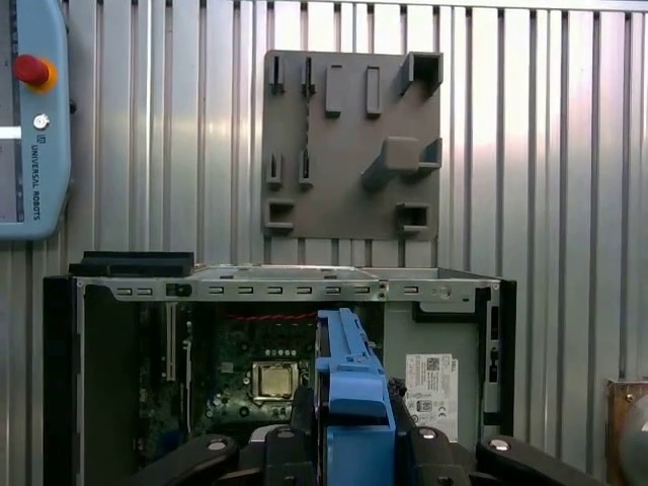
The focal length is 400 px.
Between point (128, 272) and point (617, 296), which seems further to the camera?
point (617, 296)

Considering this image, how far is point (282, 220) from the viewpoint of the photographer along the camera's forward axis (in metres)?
0.448

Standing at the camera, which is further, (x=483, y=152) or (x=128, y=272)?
(x=483, y=152)

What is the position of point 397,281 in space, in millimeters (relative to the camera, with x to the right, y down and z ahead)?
(56, 26, 307)

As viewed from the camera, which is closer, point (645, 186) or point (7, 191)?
point (7, 191)

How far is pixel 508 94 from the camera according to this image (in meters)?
0.480

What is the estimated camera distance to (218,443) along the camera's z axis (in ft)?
0.340

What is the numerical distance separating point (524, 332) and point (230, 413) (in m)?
0.363

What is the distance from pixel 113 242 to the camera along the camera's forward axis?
18.25 inches

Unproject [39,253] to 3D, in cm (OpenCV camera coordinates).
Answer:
(-33.1, 0.7, 46.1)

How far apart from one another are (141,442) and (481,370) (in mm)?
375

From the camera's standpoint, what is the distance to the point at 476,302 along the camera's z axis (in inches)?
12.31

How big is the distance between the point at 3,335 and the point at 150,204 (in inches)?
9.04

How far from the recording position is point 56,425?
296 mm

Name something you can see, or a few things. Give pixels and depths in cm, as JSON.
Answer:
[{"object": "blue bracket", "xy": [349, 379], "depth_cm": 13.1}]

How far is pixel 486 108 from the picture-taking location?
48.0cm

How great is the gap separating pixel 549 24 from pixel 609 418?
487 millimetres

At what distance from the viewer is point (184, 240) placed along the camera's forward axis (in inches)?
18.37
